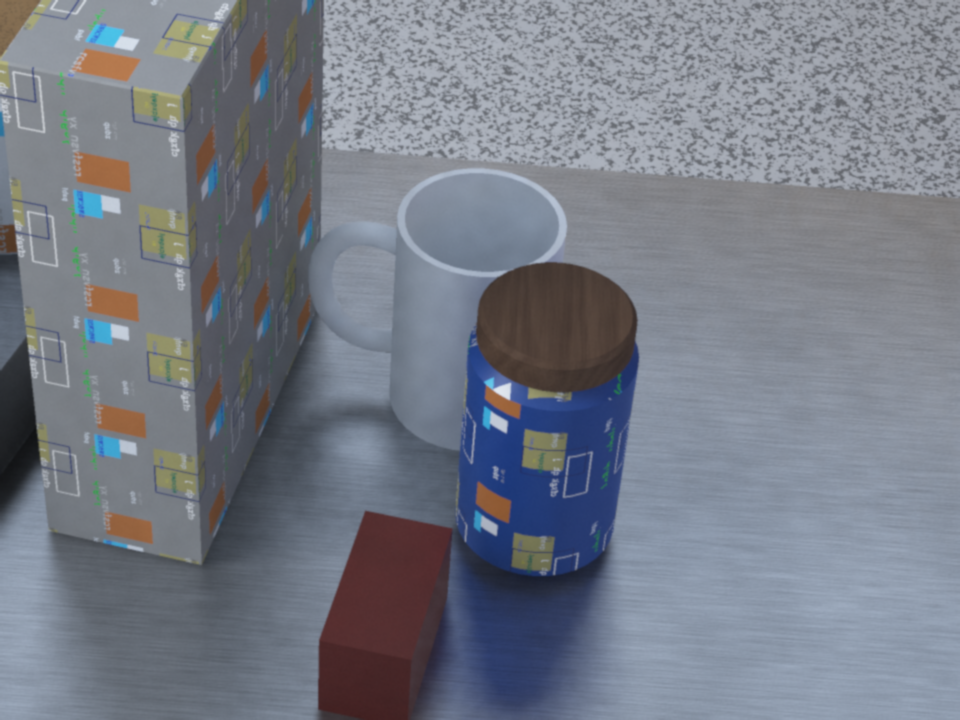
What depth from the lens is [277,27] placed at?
0.792 m

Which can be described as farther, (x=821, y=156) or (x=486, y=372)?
(x=821, y=156)

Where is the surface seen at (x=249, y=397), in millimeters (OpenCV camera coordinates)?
(-92, 15, 868)

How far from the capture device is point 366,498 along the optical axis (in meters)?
0.879

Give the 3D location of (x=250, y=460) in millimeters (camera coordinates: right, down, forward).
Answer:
(-94, 41, 890)

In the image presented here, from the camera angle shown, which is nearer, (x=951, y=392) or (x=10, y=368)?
(x=10, y=368)

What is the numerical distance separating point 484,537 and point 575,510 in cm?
4.1

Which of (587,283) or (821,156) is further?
(821,156)

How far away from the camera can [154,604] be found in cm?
83.2

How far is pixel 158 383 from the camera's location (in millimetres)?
784

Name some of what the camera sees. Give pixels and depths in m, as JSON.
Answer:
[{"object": "mug", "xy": [436, 292], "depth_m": 0.848}, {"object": "block", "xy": [384, 618], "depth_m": 0.782}]

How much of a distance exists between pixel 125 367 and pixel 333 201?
0.251 m

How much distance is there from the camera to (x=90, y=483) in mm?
830

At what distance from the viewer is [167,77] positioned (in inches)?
27.62

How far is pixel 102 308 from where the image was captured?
766mm

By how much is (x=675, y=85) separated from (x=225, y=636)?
1384mm

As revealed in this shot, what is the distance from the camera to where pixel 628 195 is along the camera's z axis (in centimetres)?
103.2

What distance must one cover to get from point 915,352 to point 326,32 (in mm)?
1281
